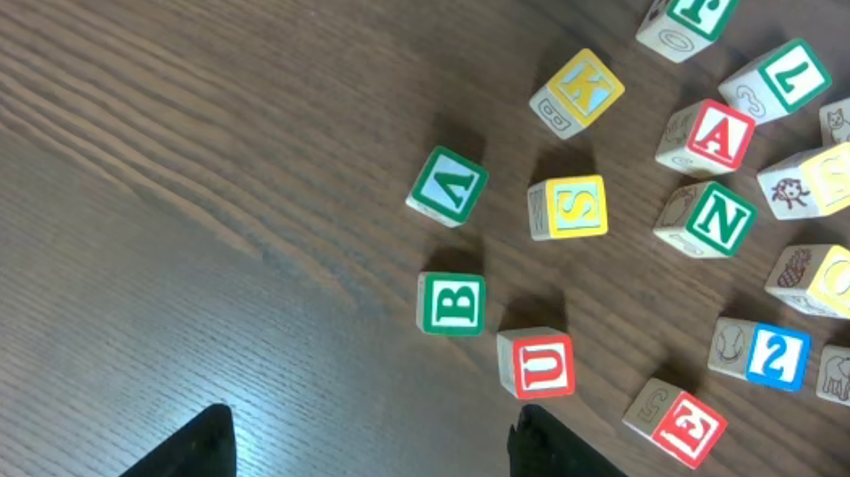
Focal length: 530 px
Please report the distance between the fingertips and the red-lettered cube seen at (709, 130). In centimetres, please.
26.1
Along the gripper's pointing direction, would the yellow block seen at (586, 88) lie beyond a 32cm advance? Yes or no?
no
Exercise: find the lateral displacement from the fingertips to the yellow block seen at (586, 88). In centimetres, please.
right 11.0
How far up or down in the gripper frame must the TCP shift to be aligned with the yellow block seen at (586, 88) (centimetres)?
up 2.9
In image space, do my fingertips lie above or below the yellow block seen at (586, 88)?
below
